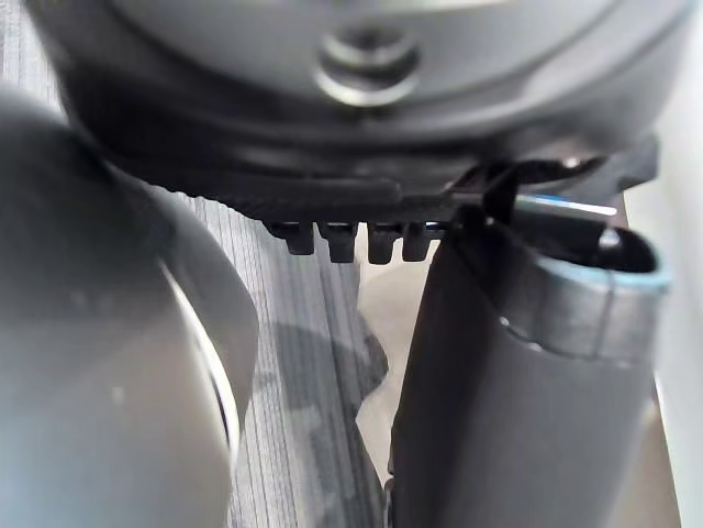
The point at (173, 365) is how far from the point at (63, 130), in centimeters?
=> 6.5
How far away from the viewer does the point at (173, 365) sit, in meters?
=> 0.086
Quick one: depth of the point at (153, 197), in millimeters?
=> 103
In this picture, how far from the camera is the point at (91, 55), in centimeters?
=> 4.6
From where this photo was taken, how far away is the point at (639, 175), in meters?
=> 0.049
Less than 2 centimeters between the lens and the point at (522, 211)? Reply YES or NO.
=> NO
